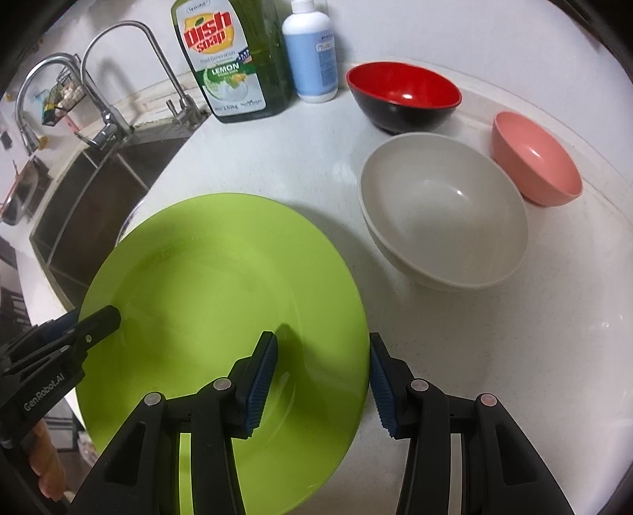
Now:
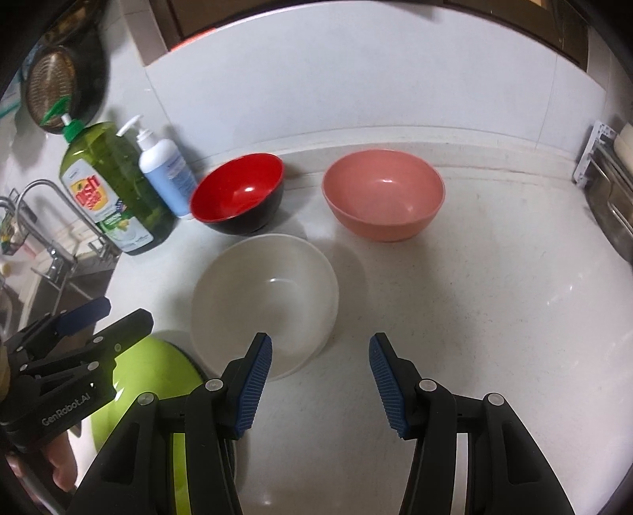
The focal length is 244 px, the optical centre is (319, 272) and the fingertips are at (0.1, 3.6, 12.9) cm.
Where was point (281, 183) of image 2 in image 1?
[454, 106]
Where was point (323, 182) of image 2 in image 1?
[496, 120]
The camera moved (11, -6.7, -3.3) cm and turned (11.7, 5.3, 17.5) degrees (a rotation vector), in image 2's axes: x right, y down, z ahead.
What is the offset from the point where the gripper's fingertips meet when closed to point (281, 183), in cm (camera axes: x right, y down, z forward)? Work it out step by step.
In image 1: (454, 106)
Lens distortion: too large to triangulate
Estimated depth ≈ 24.2 cm
Right of the camera ≈ -4.1 cm
Down from the camera ≈ -9.4 cm
From the fingertips = (right, down, depth) - fingertips = (-4.1, -9.4, 24.2) - (0.1, 3.6, 12.9) = (-4.2, -13.0, 11.3) cm
Between the fingers? no
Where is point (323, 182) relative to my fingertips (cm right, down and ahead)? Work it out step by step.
In image 1: (496, 120)
Lens distortion: too large to triangulate
Estimated depth ≈ 24.0 cm
Right of the camera ≈ 0.4 cm
Down from the camera ≈ -9.4 cm
From the fingertips = (right, down, depth) - fingertips = (0.4, -9.4, 24.0) - (0.1, 3.6, 12.9) = (0.3, -13.0, 11.1) cm
Between the fingers? no
